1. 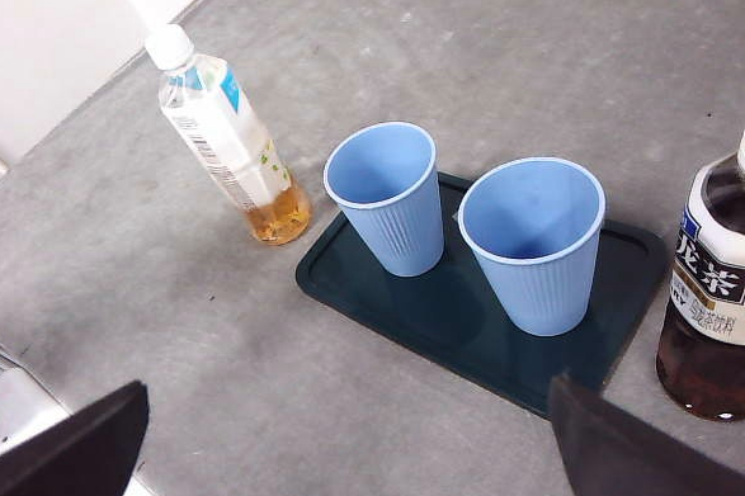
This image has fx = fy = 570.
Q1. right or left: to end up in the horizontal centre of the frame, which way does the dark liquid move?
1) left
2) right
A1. 1)

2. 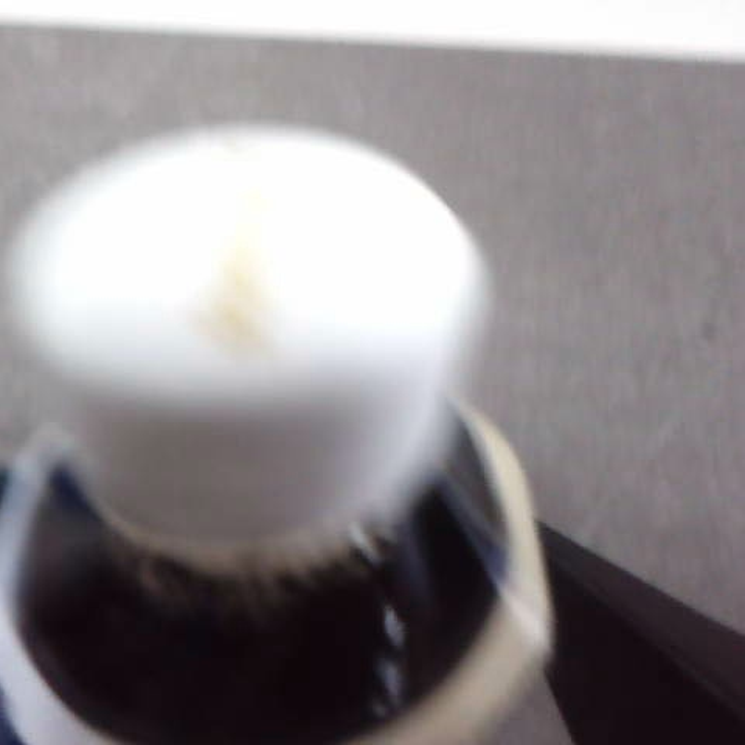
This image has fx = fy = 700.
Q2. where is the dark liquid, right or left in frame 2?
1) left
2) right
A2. 1)

